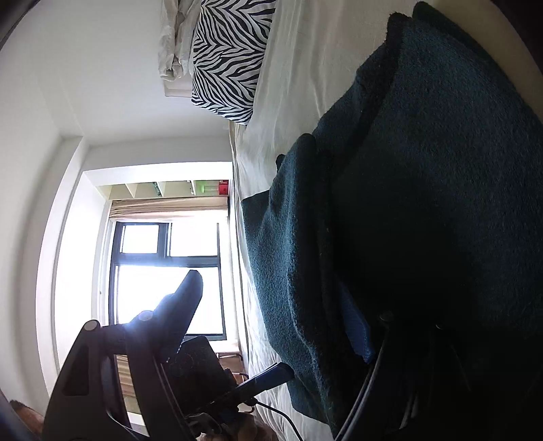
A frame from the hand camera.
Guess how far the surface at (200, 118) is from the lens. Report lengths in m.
1.976 m
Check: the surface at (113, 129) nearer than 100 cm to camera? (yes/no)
no
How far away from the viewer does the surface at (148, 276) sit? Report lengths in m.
2.451 m
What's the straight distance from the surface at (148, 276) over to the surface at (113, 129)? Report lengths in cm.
193.5 cm
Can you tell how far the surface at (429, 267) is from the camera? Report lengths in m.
0.073 m
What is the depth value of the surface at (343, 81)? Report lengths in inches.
5.5 in
